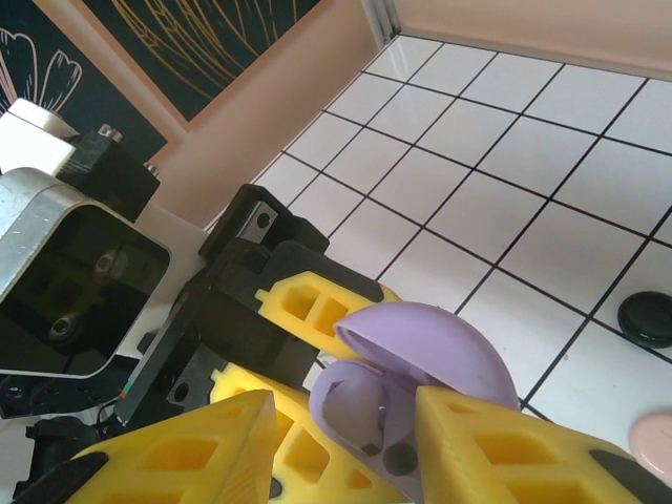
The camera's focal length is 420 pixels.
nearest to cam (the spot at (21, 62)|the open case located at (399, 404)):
The open case located at (399, 404)
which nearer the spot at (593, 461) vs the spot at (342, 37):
The spot at (593, 461)
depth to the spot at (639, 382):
33.7 cm
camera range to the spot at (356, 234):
53.5 cm
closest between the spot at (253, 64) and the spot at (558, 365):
The spot at (558, 365)
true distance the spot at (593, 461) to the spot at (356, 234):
47.9 cm
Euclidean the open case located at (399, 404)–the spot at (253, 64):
67.5 cm
